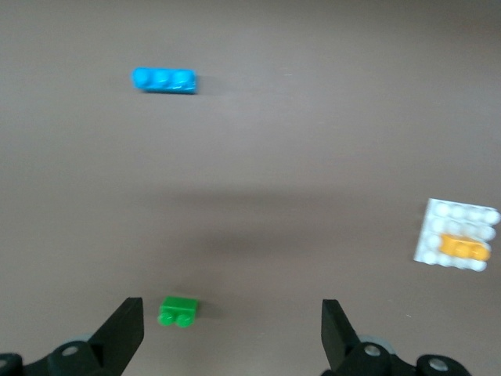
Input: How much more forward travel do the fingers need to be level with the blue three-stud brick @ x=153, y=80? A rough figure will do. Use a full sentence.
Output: The forward distance from the fingertips along the approach axis to the blue three-stud brick @ x=153, y=80 is 14 inches.
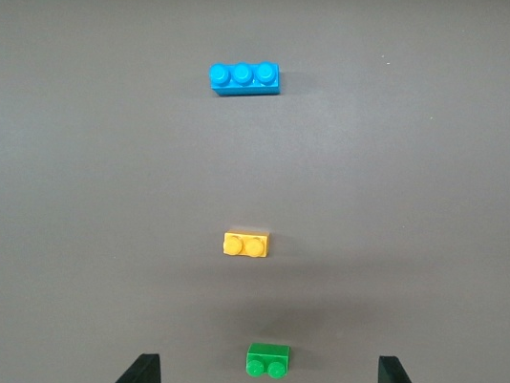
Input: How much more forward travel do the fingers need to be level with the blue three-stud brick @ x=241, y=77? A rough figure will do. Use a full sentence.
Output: The forward distance from the fingertips along the approach axis to the blue three-stud brick @ x=241, y=77 is 14 inches.
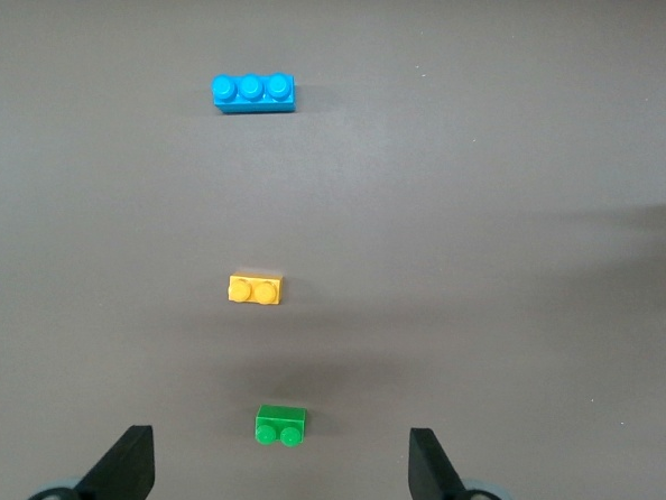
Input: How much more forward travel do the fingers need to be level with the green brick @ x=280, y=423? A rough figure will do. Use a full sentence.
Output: The forward distance from the fingertips along the approach axis to the green brick @ x=280, y=423 is 15 inches.
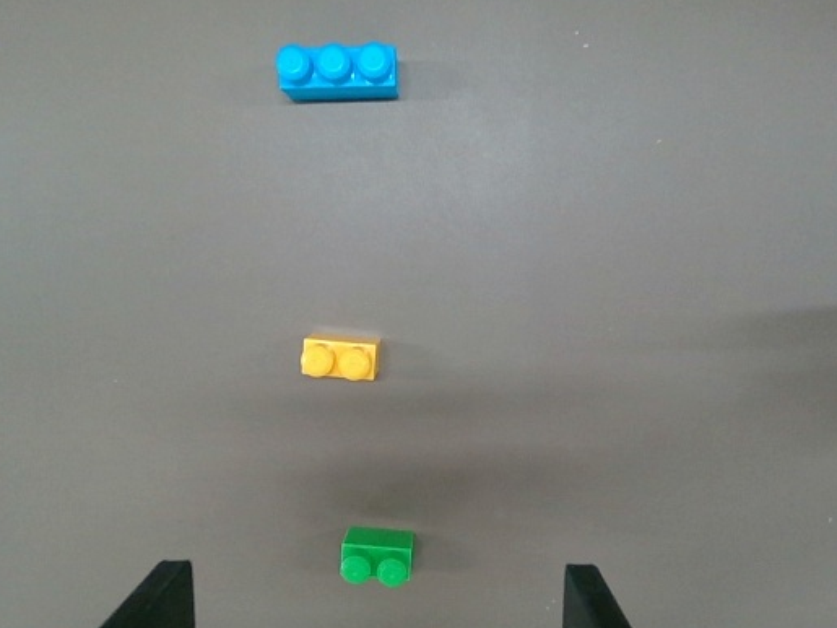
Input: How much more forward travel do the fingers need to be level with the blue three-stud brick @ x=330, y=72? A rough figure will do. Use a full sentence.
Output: The forward distance from the fingertips along the approach axis to the blue three-stud brick @ x=330, y=72 is 14 inches.
